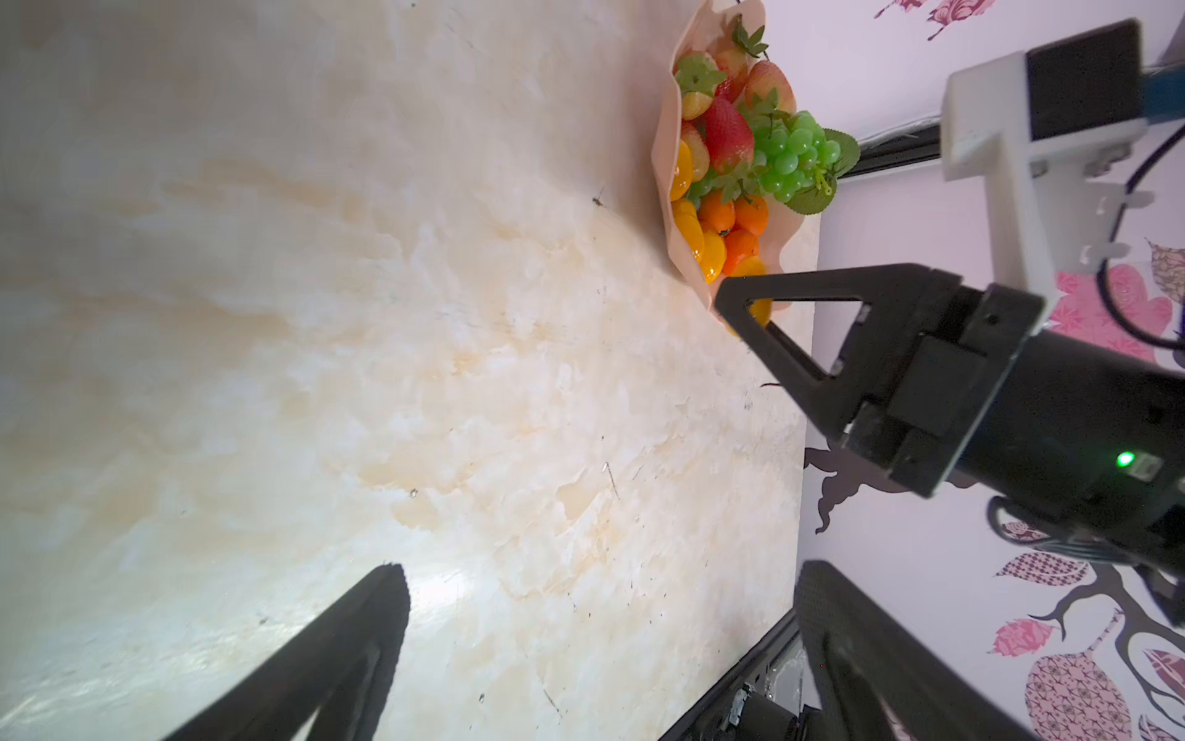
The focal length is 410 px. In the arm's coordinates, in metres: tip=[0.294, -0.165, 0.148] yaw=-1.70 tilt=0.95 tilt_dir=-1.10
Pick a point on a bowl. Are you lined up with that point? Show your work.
Bowl: pixel (668, 128)
Spot straight below the gripper: (367, 481)
Error right in the image ≈ 0.155 m
Error up in the image ≈ 0.186 m
Image right, in the arm's axes = (cos(yaw), sin(yaw)) = (cos(-1.70), sin(-1.70)) = (-0.129, -0.992)
Image up, in the arm's axes = (-sin(yaw), cos(yaw)) = (0.992, -0.129)
Move = error right × image right + error up × image up = 0.155 × (-0.129, -0.992) + 0.186 × (0.992, -0.129) = (0.165, -0.178) m
New position = tip + move = (0.294, -0.165) + (0.165, -0.178) = (0.459, -0.343) m
Length of the move = √(0.165² + (-0.178)²) = 0.243 m
Lined up (within 0.02 m)? 0.243 ≥ 0.02, so no
